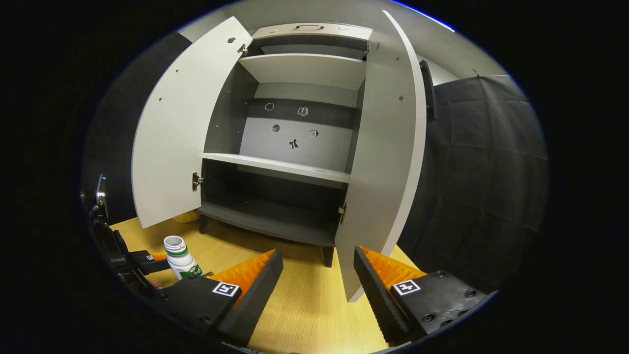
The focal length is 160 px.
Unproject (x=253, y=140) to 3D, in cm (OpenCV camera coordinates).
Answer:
(-27.3, -20.5, 64.1)

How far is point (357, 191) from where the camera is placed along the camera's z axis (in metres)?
0.330

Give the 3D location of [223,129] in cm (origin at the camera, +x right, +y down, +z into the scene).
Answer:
(-34.2, -21.9, 48.4)

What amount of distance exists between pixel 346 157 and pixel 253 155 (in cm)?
40.4

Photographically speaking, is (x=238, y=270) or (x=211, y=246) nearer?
(x=238, y=270)

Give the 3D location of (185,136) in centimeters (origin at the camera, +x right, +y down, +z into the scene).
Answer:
(-35.8, -13.9, 30.5)

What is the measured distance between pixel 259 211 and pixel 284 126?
409mm

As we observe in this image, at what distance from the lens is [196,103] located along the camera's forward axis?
293 millimetres

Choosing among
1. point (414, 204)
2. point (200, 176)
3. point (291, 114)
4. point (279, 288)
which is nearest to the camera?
point (279, 288)

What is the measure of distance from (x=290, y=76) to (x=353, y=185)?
0.587 metres

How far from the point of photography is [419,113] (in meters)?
0.131

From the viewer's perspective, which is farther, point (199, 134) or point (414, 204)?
point (414, 204)

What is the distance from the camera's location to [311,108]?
0.611 metres

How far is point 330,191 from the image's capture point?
2.188 ft

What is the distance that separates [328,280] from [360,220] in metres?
0.315

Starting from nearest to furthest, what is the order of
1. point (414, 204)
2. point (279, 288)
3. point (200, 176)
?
point (279, 288) → point (200, 176) → point (414, 204)

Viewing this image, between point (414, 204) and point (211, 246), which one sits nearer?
point (211, 246)

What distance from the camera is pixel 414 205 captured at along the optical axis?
3.132 feet

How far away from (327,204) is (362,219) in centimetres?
41.3

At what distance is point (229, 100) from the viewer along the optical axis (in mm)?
453

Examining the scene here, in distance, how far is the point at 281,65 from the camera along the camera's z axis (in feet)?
1.436

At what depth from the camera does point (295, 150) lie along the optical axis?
2.105 feet

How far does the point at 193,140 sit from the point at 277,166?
11.00 inches
